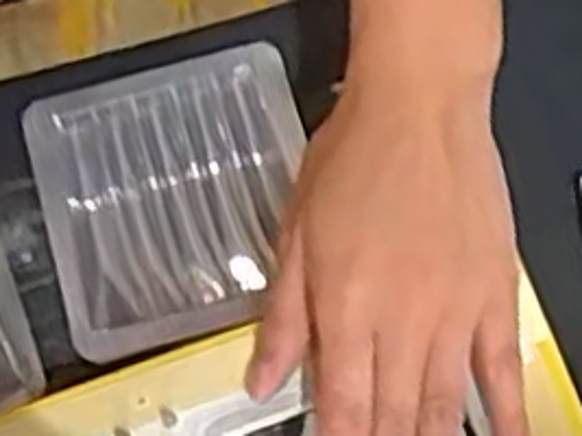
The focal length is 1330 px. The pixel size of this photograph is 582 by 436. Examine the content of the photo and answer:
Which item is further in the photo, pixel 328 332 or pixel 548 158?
pixel 548 158

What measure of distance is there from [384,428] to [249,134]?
132mm

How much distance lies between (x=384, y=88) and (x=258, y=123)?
0.256 feet

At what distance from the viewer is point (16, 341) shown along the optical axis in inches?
19.97

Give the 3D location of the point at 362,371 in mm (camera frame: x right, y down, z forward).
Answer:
(24, 51, 445)

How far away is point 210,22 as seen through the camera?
559 millimetres

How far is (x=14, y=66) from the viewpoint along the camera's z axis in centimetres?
55.4

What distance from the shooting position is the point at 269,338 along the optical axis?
1.535 ft

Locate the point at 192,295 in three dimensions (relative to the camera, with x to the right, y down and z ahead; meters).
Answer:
(-0.037, 0.029, 0.506)

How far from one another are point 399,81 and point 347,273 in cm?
6.8

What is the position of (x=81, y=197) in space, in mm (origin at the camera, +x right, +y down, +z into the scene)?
(-81, -8, 513)

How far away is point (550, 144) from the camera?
0.524 metres

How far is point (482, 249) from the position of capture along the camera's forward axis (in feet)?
1.518

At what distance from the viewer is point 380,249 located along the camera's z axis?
1.450 ft

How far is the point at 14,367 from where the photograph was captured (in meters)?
0.507

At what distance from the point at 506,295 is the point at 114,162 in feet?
0.527

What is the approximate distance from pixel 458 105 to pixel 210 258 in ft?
0.380

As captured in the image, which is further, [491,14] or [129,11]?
[129,11]

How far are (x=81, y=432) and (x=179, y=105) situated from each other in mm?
132

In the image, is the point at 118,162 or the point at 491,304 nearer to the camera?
the point at 491,304

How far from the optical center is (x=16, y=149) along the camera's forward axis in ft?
1.701
